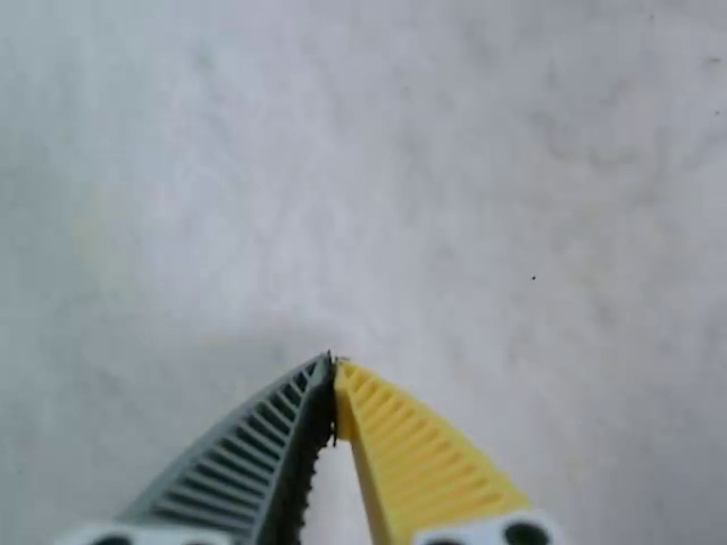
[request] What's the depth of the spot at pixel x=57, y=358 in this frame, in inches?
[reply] Approximately 5.6in
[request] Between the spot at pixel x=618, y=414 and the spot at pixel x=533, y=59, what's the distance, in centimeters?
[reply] Approximately 10.7cm
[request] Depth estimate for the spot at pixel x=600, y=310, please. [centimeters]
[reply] Approximately 14.3cm
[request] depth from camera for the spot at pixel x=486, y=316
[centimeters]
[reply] Approximately 14.3cm
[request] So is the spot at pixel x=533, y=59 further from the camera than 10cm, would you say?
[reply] Yep
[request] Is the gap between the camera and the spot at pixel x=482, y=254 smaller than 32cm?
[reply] Yep
